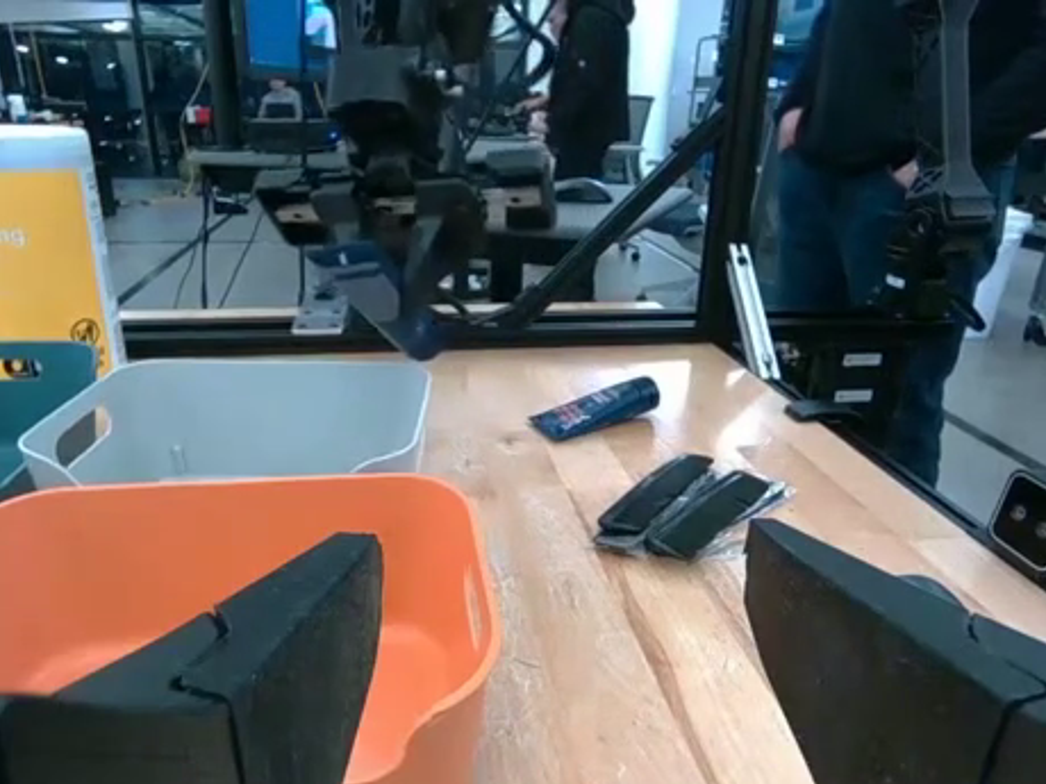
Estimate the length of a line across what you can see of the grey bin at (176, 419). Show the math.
Actual span ≈ 21.5 cm
Edges: (32, 427), (427, 410)
Span in pixels = √((427 − 32)² + (427 − 410)²) = 395 px
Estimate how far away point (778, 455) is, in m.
0.54
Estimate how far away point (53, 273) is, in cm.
56.8
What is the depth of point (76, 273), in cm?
57.8
